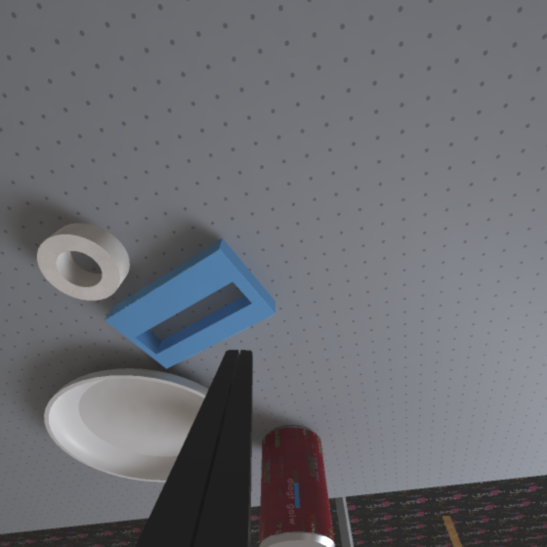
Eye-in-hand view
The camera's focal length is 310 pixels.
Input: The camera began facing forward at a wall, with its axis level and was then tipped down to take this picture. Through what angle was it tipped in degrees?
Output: 57
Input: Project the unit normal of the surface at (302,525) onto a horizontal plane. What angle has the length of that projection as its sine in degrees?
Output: 90
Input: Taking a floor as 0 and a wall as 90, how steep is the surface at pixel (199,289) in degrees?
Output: 0
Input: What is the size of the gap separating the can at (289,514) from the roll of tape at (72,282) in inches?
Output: 10
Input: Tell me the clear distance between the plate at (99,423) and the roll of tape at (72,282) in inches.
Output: 3
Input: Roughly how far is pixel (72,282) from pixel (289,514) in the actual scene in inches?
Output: 11
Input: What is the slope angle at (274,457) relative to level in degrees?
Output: 90
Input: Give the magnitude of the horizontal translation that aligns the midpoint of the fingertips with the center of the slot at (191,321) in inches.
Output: 4
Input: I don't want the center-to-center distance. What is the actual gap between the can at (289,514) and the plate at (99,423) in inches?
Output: 1
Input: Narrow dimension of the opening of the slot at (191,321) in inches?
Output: 1
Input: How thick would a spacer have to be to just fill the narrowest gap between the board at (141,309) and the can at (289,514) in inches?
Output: 6
